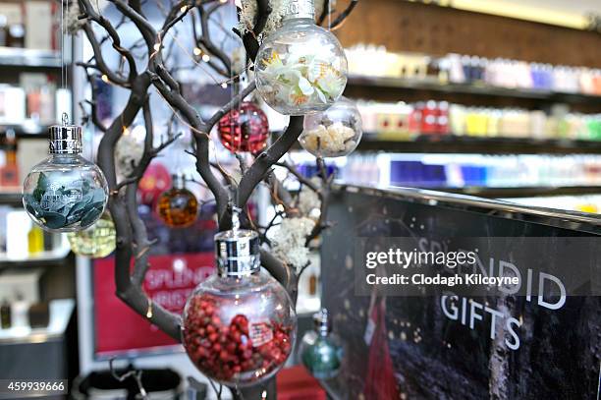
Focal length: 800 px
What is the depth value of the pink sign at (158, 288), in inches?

Looks like 61.3 in.

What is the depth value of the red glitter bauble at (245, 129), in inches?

Looks like 30.6 in.

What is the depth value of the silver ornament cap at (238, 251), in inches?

Looks like 23.1 in.

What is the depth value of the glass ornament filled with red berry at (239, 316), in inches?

Looks like 22.3 in.

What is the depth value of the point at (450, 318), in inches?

Looks like 30.4 in.

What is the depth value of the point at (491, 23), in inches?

Looks like 83.9 in.

